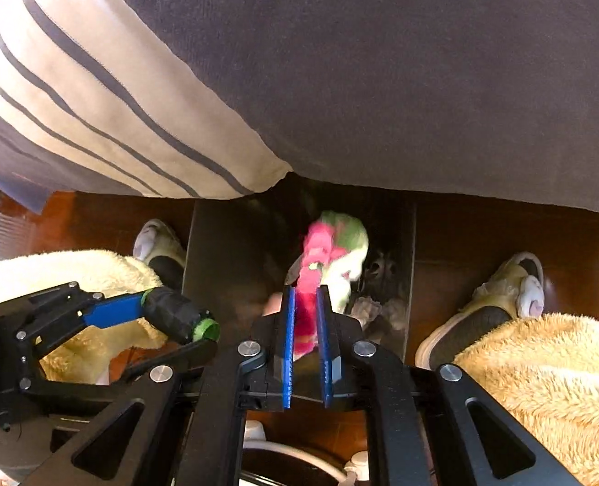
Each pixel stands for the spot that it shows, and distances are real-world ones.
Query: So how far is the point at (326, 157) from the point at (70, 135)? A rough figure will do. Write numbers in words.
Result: Eighteen centimetres.
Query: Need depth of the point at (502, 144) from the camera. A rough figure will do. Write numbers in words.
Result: Ten centimetres.
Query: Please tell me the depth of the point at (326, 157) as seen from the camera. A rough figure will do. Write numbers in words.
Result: Sixteen centimetres.
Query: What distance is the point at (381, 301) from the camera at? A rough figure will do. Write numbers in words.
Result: Thirty-eight centimetres.
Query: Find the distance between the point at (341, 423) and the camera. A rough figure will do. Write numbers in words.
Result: Thirty-eight centimetres.
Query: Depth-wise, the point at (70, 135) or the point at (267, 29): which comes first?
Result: The point at (267, 29).
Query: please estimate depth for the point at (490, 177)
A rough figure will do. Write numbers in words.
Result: Thirteen centimetres.
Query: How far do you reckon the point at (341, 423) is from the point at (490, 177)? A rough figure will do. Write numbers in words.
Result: Forty-one centimetres.
